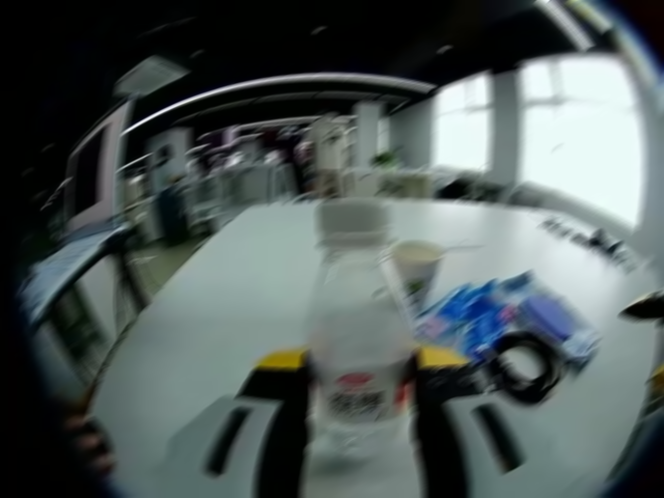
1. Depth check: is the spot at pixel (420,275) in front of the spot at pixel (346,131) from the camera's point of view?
Yes.
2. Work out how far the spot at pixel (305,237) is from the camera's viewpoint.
Around 21.9 inches.
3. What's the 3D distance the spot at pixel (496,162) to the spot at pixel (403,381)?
Around 131.9 inches.
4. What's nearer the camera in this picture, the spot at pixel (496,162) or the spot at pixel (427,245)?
The spot at pixel (427,245).
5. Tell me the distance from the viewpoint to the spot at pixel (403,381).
Around 3.5 inches.
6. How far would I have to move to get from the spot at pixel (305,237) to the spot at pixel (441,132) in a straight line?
Around 169.9 inches.
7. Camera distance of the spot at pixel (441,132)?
Around 142.3 inches.
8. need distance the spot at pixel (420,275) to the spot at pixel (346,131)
Around 101.4 inches.
